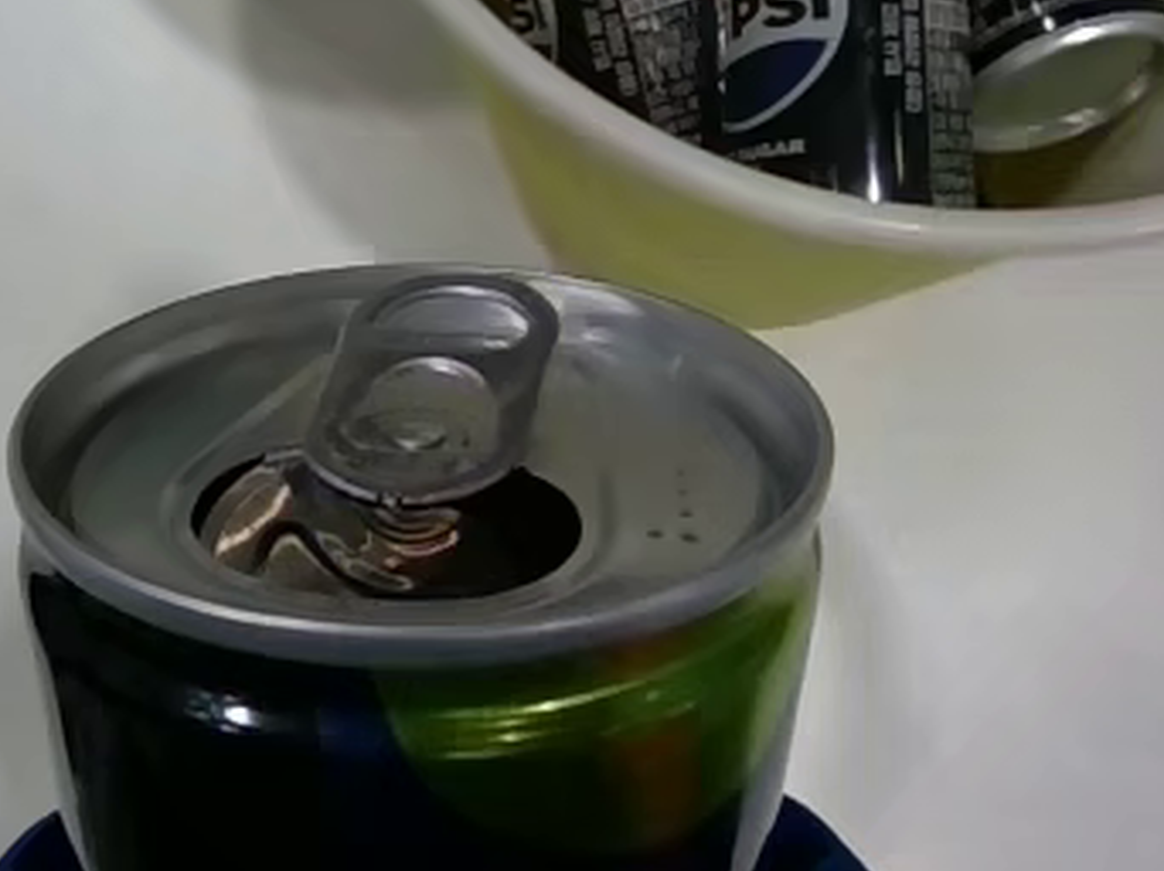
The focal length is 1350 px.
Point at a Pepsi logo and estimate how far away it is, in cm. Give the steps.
Position in the image: (784, 1)
Opposite edges: (718, 18), (847, 11)
Span in pixels = √((847 − 718)² + (18 − 11)²) = 129 px
Real span ≈ 2.7 cm
Distance from the camera = focal length × real span ÷ span in pixels = 1350 × 2.7 ÷ 129 = 28.3 cm
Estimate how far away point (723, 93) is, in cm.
28.2
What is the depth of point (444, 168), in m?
0.42
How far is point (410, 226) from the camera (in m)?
0.41
